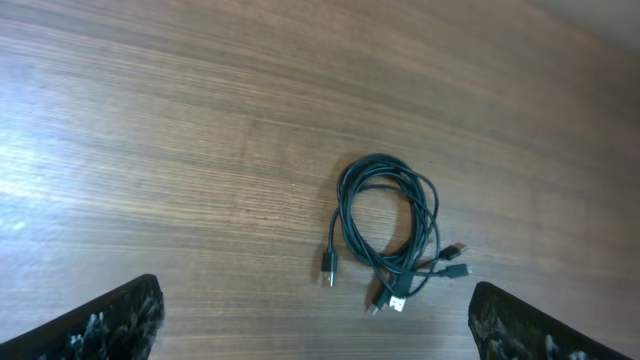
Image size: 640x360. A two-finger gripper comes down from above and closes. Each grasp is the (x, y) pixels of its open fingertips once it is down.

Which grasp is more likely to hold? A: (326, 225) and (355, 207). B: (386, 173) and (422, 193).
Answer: A

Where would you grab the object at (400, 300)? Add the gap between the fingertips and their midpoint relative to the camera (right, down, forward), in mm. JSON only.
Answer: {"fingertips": [[396, 203], [413, 164]], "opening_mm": 49, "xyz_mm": [88, 3, 341]}

